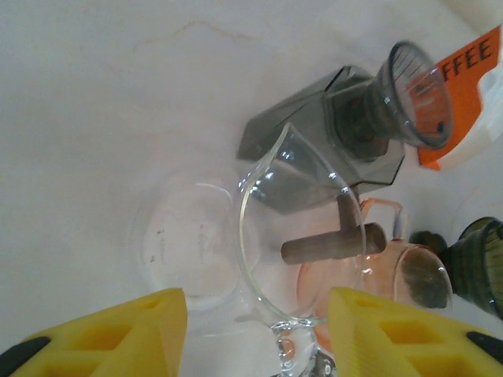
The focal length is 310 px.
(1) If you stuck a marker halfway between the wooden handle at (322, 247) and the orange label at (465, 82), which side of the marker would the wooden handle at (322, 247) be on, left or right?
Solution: left
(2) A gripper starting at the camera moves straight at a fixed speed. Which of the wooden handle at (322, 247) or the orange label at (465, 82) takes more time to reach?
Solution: the orange label
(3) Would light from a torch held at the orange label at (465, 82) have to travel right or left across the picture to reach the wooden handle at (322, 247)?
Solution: left
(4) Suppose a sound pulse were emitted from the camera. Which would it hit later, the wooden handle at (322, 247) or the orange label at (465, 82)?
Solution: the orange label
